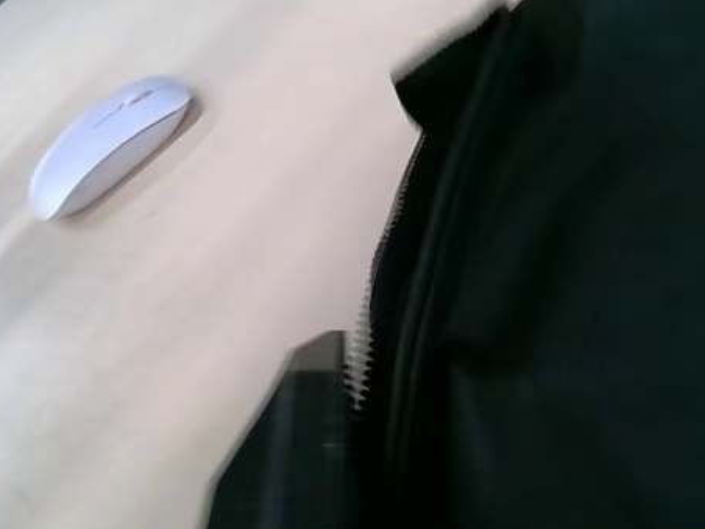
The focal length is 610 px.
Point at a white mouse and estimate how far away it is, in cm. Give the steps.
Position in the image: (108, 147)
Edge pixels: (31, 206), (179, 83)
Size in pixels = sqrt((179 - 31)**2 + (206 - 83)**2) = 192 px
Actual size ~ 10.5 cm
Distance = focal length * actual size / size in pixels = 610 * 10.5 / 192 = 33.4 cm
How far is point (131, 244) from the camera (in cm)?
28.4
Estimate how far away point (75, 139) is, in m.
0.342
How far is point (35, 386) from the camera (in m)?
0.254
